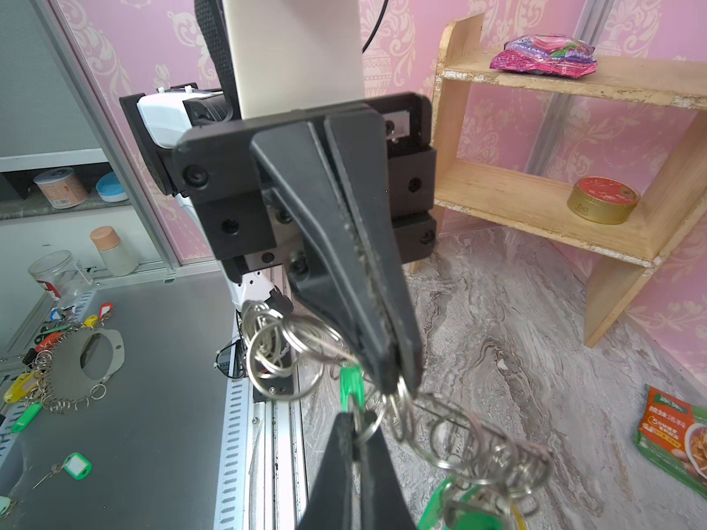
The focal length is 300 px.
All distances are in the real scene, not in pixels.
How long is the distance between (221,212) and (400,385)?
0.291 ft

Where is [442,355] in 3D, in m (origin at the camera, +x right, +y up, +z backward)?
(0.178, -0.168, -0.596)

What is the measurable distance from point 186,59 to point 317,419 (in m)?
0.65

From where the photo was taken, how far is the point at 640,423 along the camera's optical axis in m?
0.49

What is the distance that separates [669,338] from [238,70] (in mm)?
869

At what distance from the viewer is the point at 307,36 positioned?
0.342 feet

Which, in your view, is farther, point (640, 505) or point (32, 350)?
point (32, 350)

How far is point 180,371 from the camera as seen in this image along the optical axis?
1.907 feet

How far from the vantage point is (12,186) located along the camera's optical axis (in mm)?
706

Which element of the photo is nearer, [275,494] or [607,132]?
[275,494]

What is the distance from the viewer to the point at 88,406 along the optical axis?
535mm

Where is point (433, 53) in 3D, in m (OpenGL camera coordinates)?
(0.170, 0.422, -0.622)

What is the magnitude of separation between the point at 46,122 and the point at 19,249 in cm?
34.9

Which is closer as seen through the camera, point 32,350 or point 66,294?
point 32,350

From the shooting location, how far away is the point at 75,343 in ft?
2.00

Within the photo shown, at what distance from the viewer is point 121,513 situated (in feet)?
1.41

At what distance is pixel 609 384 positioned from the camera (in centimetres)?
54.7

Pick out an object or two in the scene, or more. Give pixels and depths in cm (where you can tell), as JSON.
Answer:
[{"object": "keyring", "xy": [502, 452]}, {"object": "green key", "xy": [351, 385]}, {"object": "marble table", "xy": [502, 321], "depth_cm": 65.0}]
